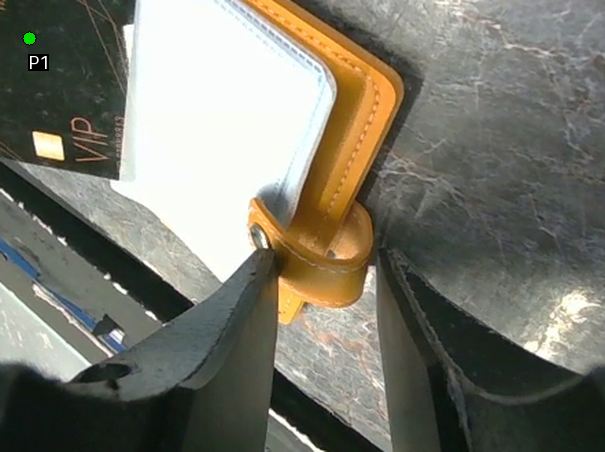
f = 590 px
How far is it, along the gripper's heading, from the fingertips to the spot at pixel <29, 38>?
I'd say 0.05 meters.
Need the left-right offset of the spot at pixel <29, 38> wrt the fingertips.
0.08 meters left, approximately.
